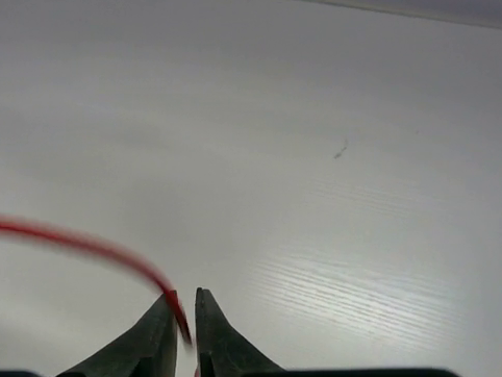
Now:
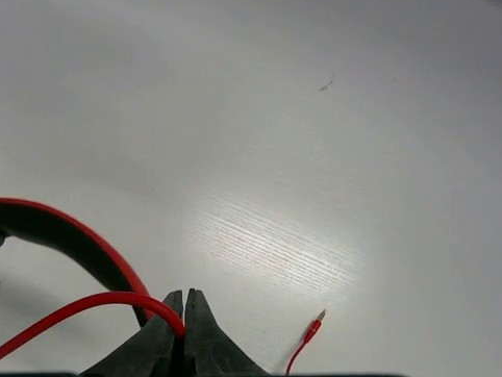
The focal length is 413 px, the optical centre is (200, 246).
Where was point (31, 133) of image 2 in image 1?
[53, 249]
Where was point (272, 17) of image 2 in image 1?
[273, 96]
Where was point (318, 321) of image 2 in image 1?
out of view
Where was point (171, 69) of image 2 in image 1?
[178, 165]
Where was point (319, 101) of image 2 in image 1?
[334, 170]
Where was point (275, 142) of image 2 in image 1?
[292, 220]
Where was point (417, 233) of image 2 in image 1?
[475, 299]
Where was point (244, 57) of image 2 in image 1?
[249, 141]
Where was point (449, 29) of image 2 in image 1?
[471, 68]
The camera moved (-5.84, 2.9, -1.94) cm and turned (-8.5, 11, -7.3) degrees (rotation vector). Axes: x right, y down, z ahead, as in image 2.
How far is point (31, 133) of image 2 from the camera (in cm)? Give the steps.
Match in image 1: (53, 249)
Lens distortion: small
Without the rotation = (53, 249) rotated by (8.5, -11, 7.3) degrees = (-42, 158)
Shift in x = -42 − 31 = -73 px
Pixels from centre = -42 − 200 = -242 px
Depth = (focal length × move right − pixels from centre × move ahead) ÷ shift = (413 × (-5.84) − (-242) × (-1.94)) ÷ (-73) = (-2411.92 − 469.48) ÷ (-73) = -2881.4 ÷ (-73) = 39.5 cm
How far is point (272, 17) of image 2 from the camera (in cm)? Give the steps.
Match in image 1: (273, 96)
Lens distortion: small
Without the rotation = (273, 96) rotated by (8.5, -11, 7.3) degrees = (218, 32)
Shift in x = 218 − 272 = -54 px
Pixels from centre = 218 − 200 = 18 px
Depth = (focal length × move right − pixels from centre × move ahead) ÷ shift = (413 × (-5.84) − 18 × (-1.94)) ÷ (-54) = (-2411.92 − (-34.92)) ÷ (-54) = -2377 ÷ (-54) = 44.0 cm
